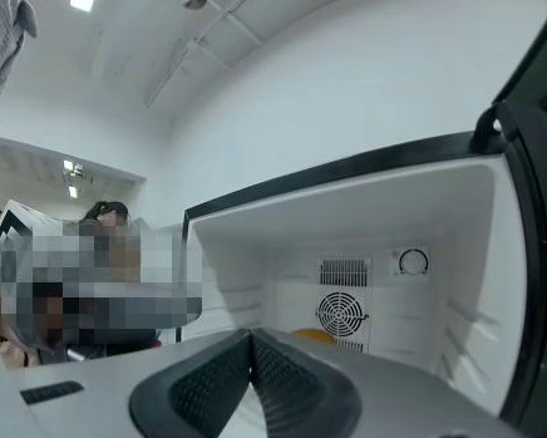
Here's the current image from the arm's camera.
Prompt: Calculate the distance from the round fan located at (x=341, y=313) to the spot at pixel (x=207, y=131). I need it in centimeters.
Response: 184.7 centimeters

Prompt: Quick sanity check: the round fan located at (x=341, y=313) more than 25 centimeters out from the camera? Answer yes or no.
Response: yes

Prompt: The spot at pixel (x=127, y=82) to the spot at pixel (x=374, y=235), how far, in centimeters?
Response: 324.5 centimeters

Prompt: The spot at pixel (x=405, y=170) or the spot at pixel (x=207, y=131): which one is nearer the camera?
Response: the spot at pixel (x=405, y=170)

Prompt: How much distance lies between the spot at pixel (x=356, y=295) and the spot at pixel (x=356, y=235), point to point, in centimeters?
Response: 10.7 centimeters

